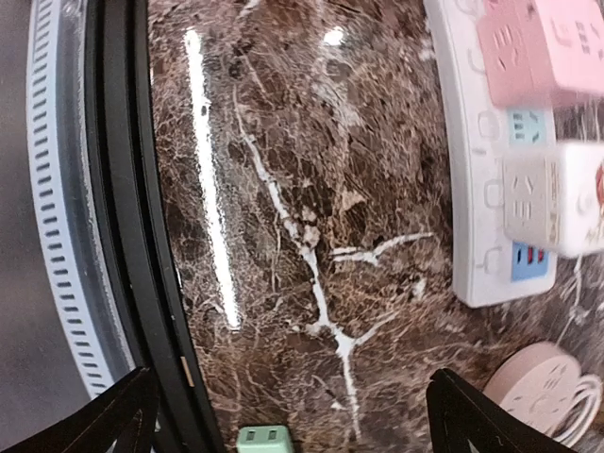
Do you know how far the fingertips are from the pink cube located at (542, 46)?
18.0 cm.
The white cube located at (552, 183) on the left side of the tool?
No.
In the camera on the hand, the white cube located at (552, 183) is how much up or down from the gripper center line?
5.5 cm up.
